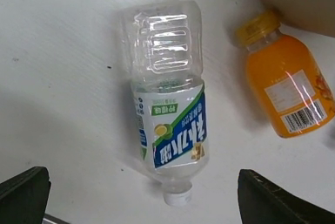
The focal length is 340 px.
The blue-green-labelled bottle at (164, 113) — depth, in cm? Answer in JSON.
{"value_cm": 29}
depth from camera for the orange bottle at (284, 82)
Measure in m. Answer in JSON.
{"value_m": 0.31}
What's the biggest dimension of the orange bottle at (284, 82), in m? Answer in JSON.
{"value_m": 0.12}
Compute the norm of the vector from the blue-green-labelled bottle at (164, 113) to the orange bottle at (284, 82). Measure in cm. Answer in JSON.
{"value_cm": 11}
